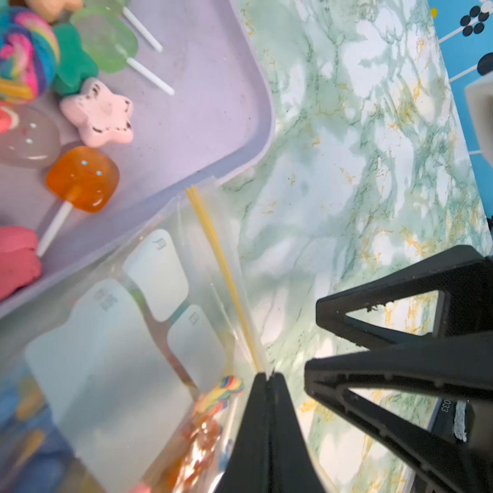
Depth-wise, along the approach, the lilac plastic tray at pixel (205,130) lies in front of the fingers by 0.09m.
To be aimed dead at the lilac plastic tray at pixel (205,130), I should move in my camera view up.
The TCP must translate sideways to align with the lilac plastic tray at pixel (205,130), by 0.03m to the left.
